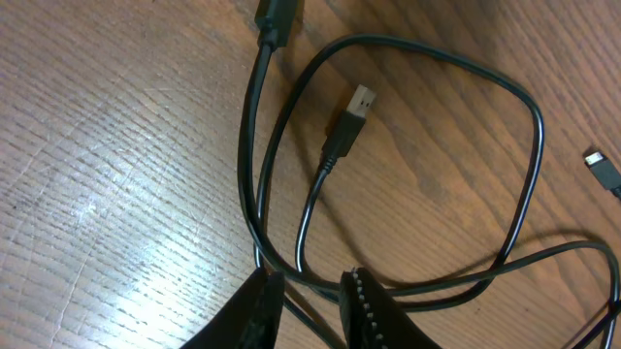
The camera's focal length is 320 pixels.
Question: Do we move right or left to line up with the black USB plug at (598, 163)?
Answer: right

